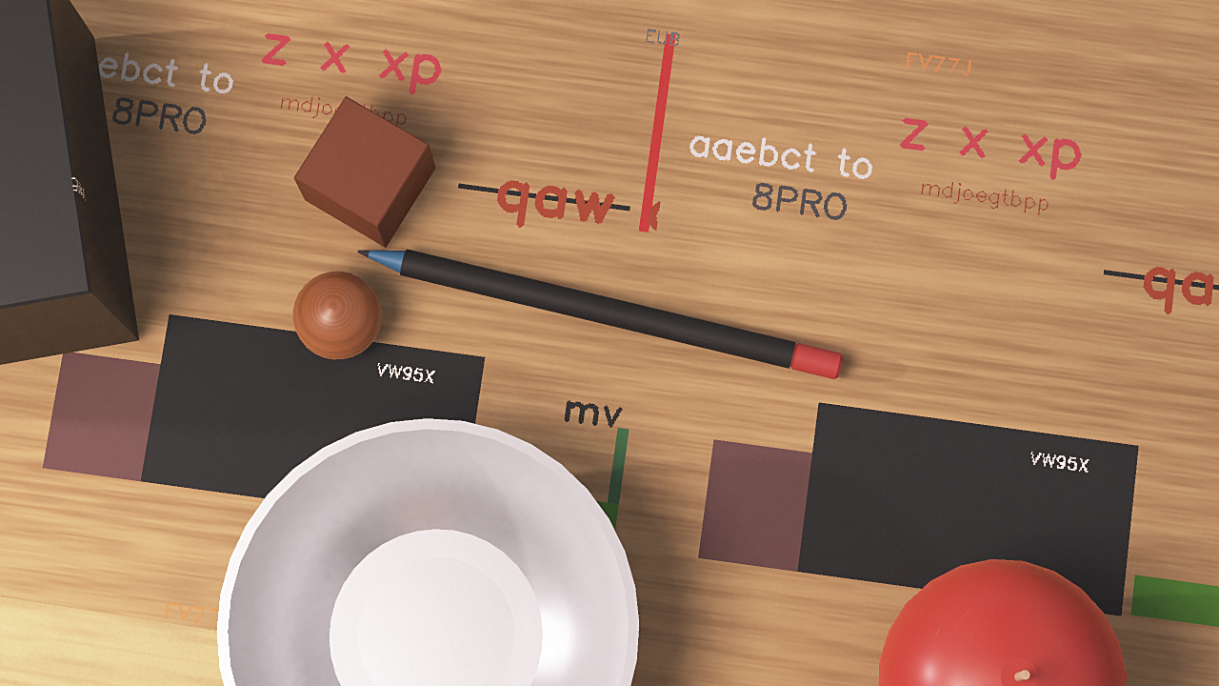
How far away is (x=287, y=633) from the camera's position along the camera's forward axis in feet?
2.44

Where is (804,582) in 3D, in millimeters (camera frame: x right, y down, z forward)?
(57, 70, 760)

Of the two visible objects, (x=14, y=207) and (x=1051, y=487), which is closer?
(x=14, y=207)

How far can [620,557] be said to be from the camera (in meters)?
0.72

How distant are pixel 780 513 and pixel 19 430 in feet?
0.75

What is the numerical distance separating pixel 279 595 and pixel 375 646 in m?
0.03

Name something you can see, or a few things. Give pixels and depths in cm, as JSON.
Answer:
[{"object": "cube", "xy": [365, 171], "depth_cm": 75.3}, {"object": "pen", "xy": [610, 312], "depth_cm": 76.6}]

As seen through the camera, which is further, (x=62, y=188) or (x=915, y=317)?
(x=915, y=317)

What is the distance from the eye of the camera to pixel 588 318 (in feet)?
2.52

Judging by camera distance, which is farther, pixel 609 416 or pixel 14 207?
pixel 609 416

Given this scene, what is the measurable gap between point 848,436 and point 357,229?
159 millimetres

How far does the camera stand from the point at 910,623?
71.2 cm

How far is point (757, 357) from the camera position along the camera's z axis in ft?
2.51

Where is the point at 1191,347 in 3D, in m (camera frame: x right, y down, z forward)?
(0.174, 0.001, 0.772)

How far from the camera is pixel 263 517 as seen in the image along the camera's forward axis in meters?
0.72

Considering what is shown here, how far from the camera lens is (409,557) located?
757 mm

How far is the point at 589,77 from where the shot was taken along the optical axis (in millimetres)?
788

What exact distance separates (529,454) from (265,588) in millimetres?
85
